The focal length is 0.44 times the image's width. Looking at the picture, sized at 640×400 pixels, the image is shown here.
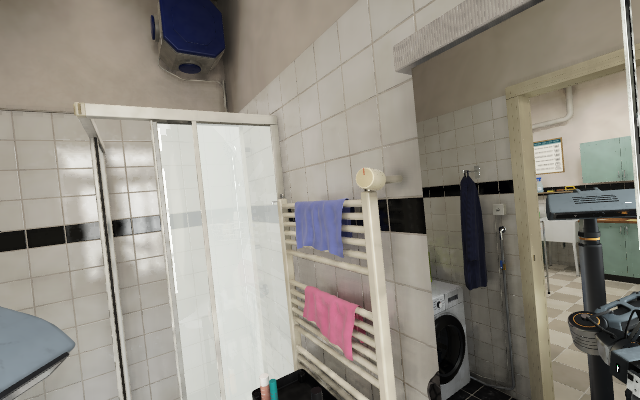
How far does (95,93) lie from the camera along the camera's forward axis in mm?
1663

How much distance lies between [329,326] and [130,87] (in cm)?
175.8

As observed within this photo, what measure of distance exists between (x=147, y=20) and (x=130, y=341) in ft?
6.28

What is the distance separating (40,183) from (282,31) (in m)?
1.45

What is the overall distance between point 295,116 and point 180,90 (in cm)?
107.0

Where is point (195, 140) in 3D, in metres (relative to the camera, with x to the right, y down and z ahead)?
(-0.509, -0.243, 1.212)

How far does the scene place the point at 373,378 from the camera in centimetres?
85.5

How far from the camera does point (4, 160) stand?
1.46 metres

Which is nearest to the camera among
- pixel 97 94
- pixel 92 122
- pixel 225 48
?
pixel 92 122

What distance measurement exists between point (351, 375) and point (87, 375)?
1487mm

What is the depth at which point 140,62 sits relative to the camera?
1.79 meters

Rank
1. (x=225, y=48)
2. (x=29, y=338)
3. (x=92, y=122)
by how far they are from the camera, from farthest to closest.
(x=225, y=48) → (x=92, y=122) → (x=29, y=338)

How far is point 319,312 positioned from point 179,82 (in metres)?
1.69

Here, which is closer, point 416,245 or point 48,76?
point 416,245

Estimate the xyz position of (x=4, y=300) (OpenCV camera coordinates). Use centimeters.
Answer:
(-153.1, 48.8, 143.9)

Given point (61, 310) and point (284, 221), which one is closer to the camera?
point (284, 221)

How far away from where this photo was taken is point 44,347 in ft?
0.84

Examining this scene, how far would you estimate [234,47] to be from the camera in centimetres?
183.5

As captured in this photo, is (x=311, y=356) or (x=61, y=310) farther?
(x=61, y=310)

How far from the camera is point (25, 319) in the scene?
26.5cm

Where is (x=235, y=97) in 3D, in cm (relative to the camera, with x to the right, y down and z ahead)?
(-54.3, -65.9, 190.7)

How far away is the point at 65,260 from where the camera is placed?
5.135 ft

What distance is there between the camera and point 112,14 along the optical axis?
1.72 metres
